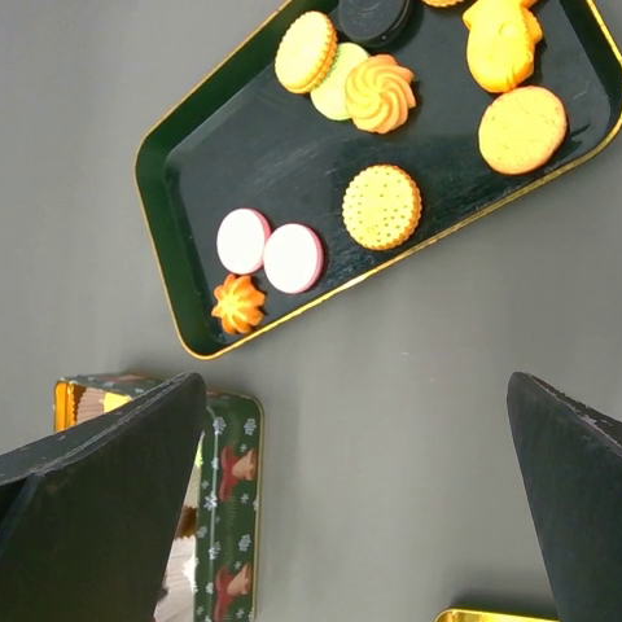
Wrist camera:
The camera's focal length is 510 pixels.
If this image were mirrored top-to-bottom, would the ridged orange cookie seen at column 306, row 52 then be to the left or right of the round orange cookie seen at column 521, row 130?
left
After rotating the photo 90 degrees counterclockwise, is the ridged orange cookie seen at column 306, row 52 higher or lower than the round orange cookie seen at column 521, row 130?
lower
